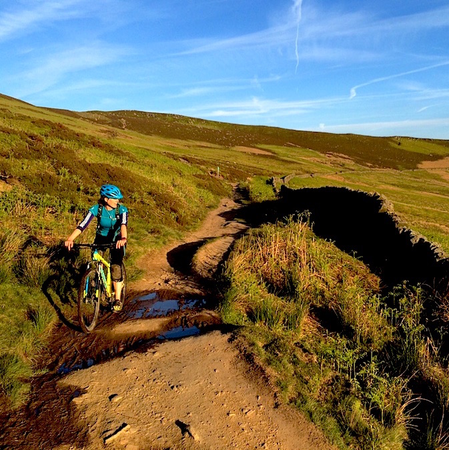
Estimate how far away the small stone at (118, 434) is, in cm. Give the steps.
Edges: (104, 444), (128, 424)
Real size ≈ 37.5 cm
Apparent size = √((128 - 104)² + (444 - 424)²) = 31 px
Focal length ≈ 330 px
Depth = focal length · real size / apparent size = 330 · 37.5 / 31 = 399.2 cm
